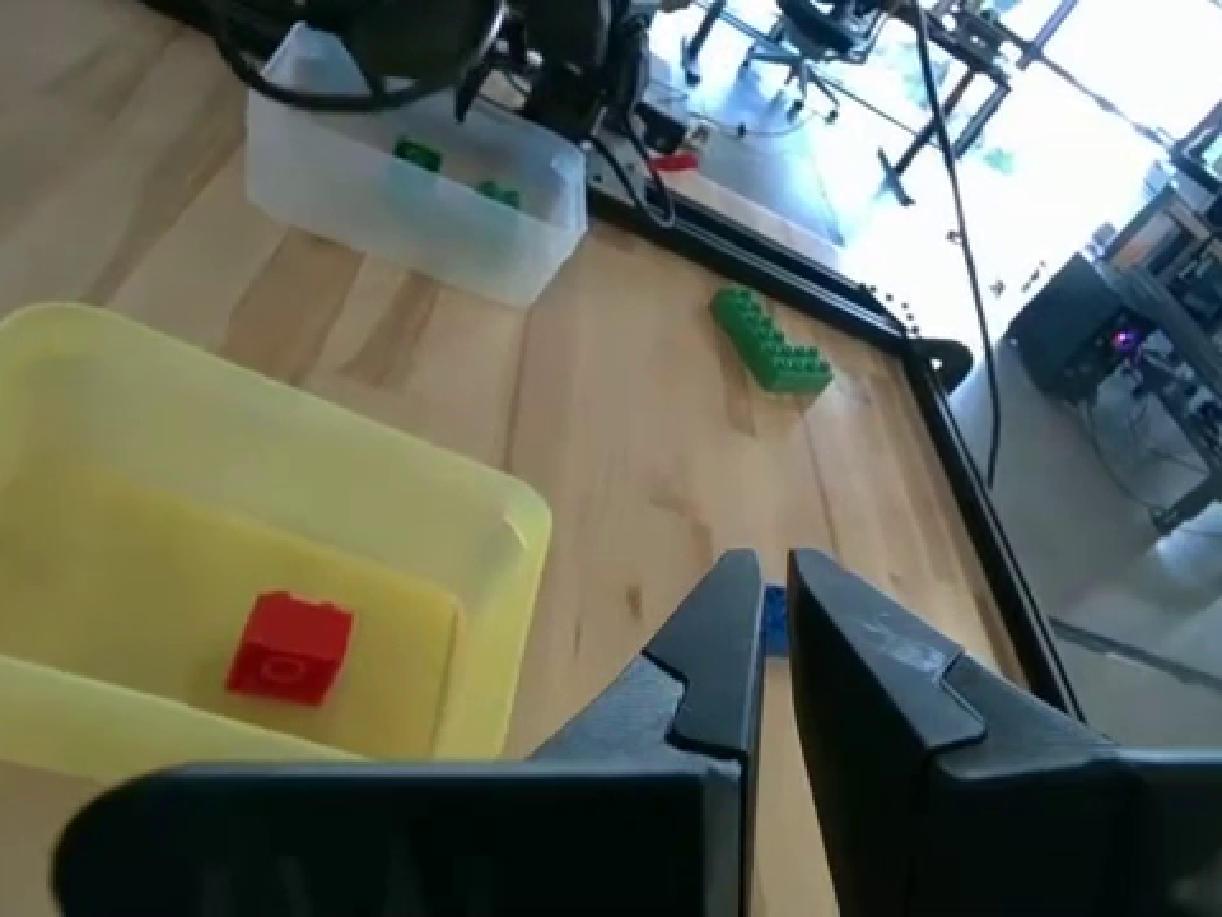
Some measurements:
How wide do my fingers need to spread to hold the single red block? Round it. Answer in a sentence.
That'd be about 3 cm.
